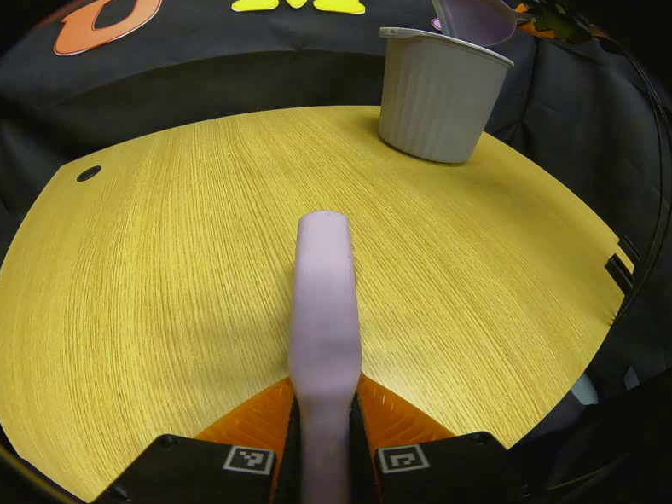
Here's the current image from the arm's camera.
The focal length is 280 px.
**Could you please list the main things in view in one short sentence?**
A wood-grain table, a ribbed pale container with a translucent object at its rim, a gripper with orange fingers holding a pale purple object, and dark fabric with colourful cut-outs are in view.

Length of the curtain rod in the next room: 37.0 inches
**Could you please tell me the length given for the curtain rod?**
37.0 inches

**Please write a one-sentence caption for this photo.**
A gripper holds a pale purple object above a wood-grain tabletop.

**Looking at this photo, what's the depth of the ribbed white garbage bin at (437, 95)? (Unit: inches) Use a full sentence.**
In this image, the depth of the ribbed white garbage bin at (437, 95) is roughly 10.7 in.

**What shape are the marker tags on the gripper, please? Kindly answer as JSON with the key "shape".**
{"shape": "square"}

